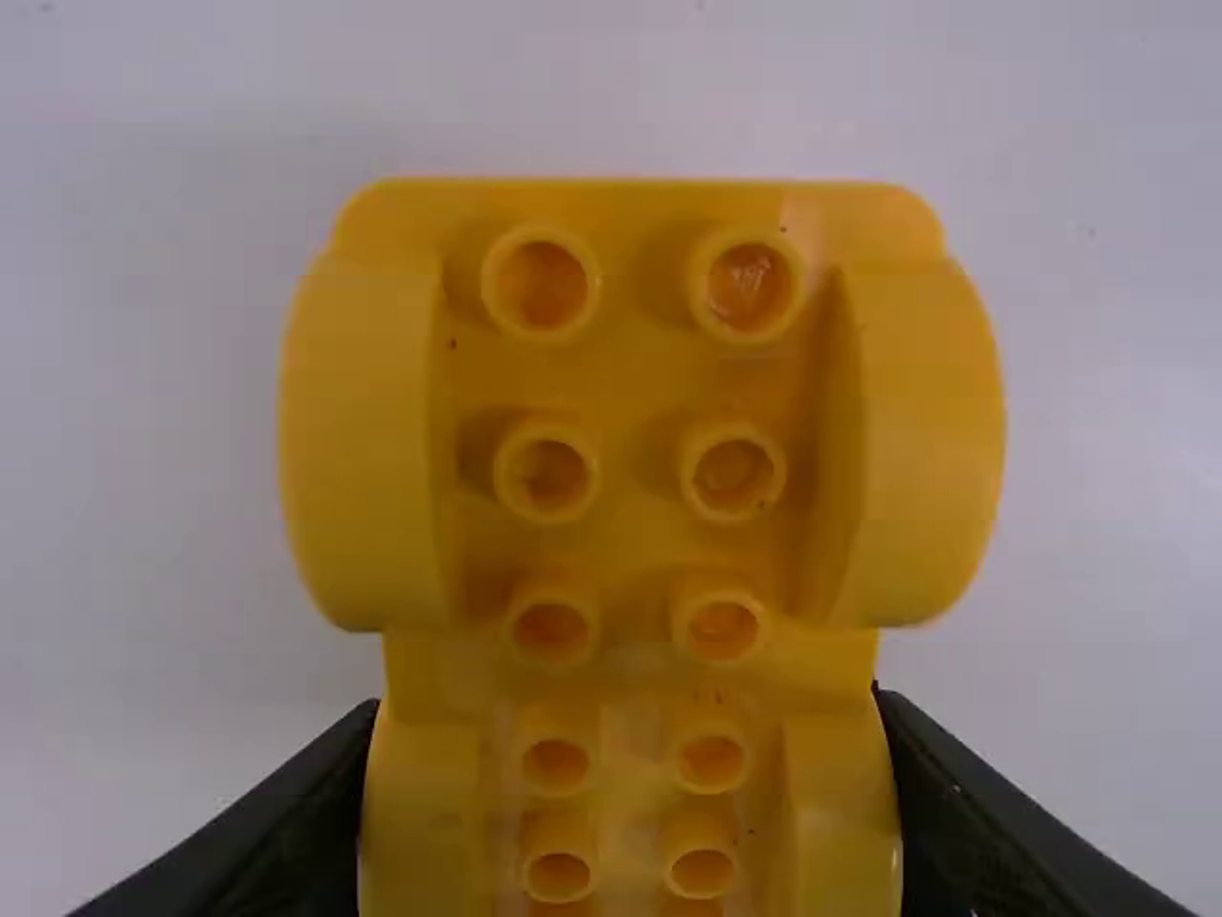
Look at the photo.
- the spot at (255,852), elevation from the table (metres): 0.07
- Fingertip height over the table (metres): 0.04
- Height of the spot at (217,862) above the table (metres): 0.08
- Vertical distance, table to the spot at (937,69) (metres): 0.00
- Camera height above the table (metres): 0.13
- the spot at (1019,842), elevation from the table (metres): 0.08
